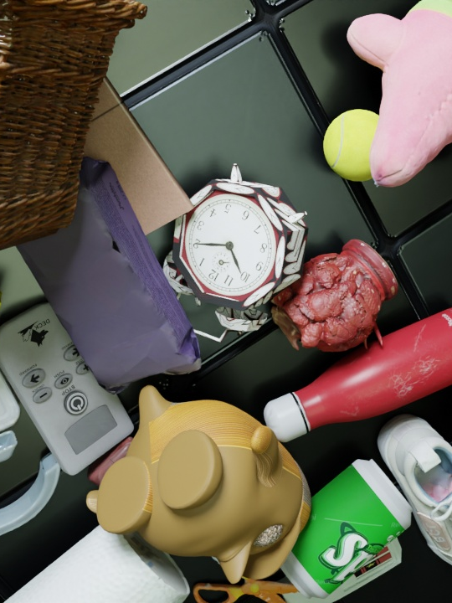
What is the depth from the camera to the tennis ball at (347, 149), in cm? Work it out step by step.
Edges: (354, 109), (354, 181)
Real span across the line of sight: about 6.7 cm
Span in the image = 181 - 109 = 72 px
Focal length: about 770 px
Depth = focal length * real span / span in the image = 770 * 6.7 / 72 = 71.7 cm
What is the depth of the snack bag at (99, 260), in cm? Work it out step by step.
Edges: (83, 158), (191, 371)
Real span across the line of sight: about 20.2 cm
Span in the image = sqrt((191 - 83)^2 + (371 - 158)^2) = 239 px
Depth = focal length * real span / span in the image = 770 * 20.2 / 239 = 65.1 cm
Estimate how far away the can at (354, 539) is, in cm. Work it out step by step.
Edges: (393, 485), (296, 595)
Real span across the line of sight: about 15.4 cm
Span in the image = sqrt((393 - 296)^2 + (595 - 485)^2) = 147 px
Depth = focal length * real span / span in the image = 770 * 15.4 / 147 = 80.7 cm
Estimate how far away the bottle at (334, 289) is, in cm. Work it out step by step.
Edges: (274, 296), (395, 295)
Real span across the line of sight: about 11.7 cm
Span in the image = sqrt((395 - 274)^2 + (296 - 295)^2) = 121 px
Depth = focal length * real span / span in the image = 770 * 11.7 / 121 = 74.5 cm
